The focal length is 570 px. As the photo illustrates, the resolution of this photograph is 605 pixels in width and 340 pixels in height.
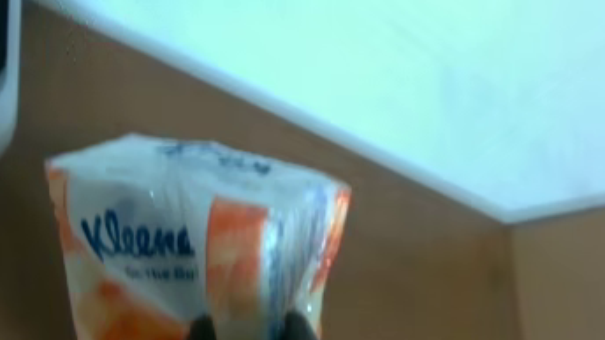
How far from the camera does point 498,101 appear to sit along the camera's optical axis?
0.513m

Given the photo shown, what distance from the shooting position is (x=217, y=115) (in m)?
0.489

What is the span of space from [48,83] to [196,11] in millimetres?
113

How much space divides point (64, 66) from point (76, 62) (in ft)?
0.035

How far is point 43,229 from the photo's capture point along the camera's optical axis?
1.130 ft

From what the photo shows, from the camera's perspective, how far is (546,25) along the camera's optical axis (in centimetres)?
40.5

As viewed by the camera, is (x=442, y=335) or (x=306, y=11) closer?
(x=306, y=11)

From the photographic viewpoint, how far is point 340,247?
1.874 feet

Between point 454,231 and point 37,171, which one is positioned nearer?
point 37,171

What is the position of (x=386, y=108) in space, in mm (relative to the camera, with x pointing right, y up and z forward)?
(74, 56, 529)

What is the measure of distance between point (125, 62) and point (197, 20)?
0.234 ft

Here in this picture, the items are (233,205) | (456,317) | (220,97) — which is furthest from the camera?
(456,317)

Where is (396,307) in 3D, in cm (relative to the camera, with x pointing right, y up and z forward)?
(9.7, -14.4, 61.8)

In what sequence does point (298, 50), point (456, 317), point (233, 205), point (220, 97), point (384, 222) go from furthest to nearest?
point (456, 317) → point (384, 222) → point (220, 97) → point (298, 50) → point (233, 205)

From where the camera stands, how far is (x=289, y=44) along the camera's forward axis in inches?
16.92

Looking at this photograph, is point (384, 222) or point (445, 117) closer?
point (445, 117)

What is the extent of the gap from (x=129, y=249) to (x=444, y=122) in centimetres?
48.7

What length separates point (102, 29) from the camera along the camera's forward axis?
0.408 metres

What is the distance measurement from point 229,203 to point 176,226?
0.013 meters

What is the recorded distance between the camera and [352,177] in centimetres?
62.1

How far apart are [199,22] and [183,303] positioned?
1.091 feet

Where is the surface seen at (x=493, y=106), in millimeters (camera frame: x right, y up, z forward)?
(166, 56, 521)

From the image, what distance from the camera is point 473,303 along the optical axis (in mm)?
753
